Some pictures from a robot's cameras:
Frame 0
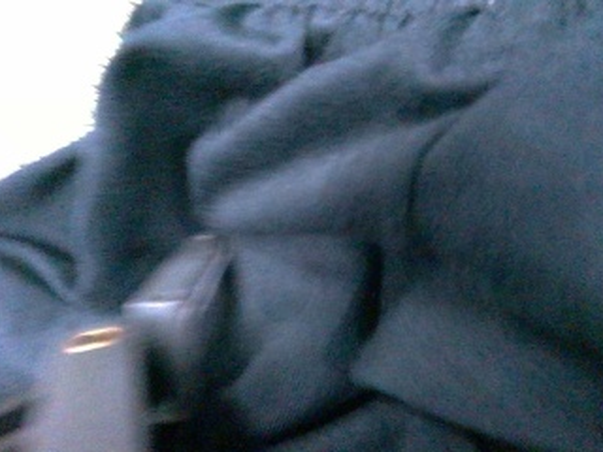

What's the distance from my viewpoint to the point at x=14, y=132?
14.0 cm
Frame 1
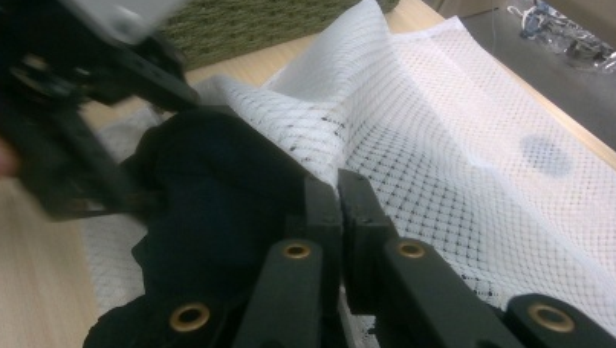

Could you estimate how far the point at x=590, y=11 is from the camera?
75.3 cm
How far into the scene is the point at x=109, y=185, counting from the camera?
13.3 cm
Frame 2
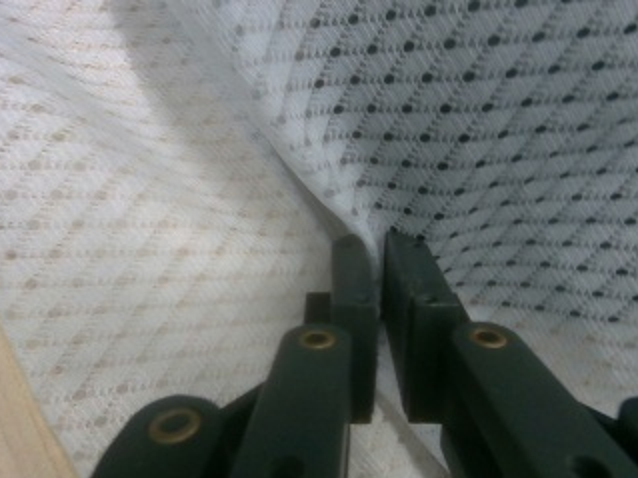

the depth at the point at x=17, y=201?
9.8 cm
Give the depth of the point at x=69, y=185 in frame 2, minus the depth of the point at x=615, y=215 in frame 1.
-18.4 cm
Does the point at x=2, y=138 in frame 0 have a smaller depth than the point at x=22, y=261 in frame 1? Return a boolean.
true
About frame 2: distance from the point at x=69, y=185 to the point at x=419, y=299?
8.2 cm
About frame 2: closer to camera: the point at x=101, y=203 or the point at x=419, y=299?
the point at x=419, y=299
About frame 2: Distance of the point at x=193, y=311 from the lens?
10.6 cm
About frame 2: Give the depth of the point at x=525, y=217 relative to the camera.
9.3 cm
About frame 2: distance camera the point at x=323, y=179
9.3 cm
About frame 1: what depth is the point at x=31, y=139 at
12.3 cm
